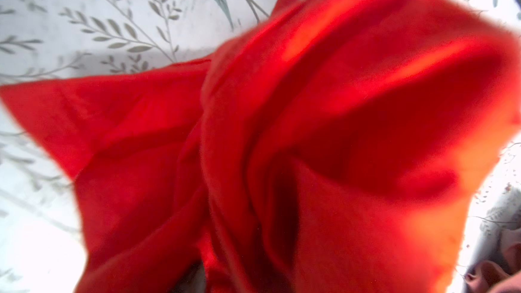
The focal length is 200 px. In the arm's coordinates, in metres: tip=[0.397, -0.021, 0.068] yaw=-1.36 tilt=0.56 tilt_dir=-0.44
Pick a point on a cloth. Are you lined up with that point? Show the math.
Cloth: pixel (492, 285)
Spot straight below the gripper: (243, 231)
Offset right in the image ≈ 0.298 m
Offset up in the image ≈ -0.095 m
Image right, in the arm's axes = (cos(yaw), sin(yaw)) = (cos(-1.36), sin(-1.36)) = (0.209, -0.978)
Image up, in the arm's axes = (-sin(yaw), cos(yaw)) = (0.978, 0.209)
Move = offset right × image right + offset up × image up = 0.298 × (0.209, -0.978) + (-0.095) × (0.978, 0.209) = (-0.031, -0.311) m
New position = tip + move = (0.397, -0.021) + (-0.031, -0.311) = (0.366, -0.332) m
Length of the move = √((-0.031)² + (-0.311)²) = 0.313 m
Lined up (within 0.02 m)? 0.313 ≥ 0.02, so no
